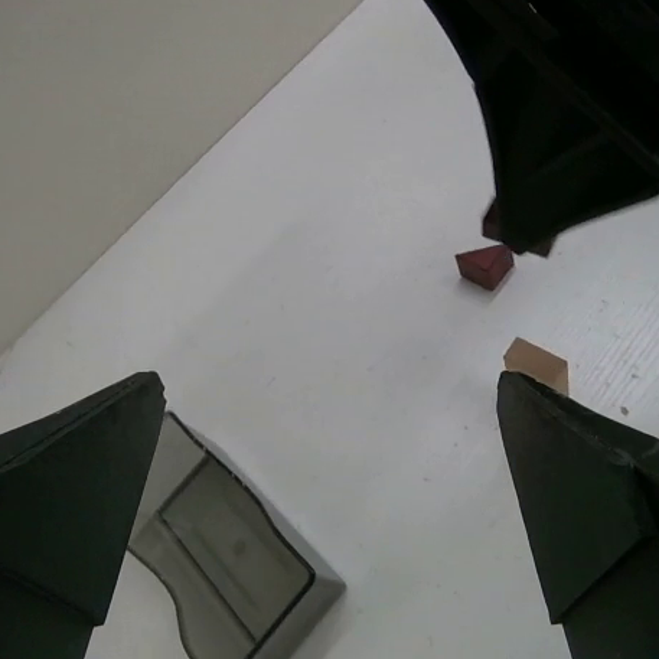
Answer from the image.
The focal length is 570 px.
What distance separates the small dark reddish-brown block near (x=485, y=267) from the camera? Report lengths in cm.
39.8 centimetres.
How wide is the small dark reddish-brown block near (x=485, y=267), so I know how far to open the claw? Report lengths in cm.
3.7 centimetres.
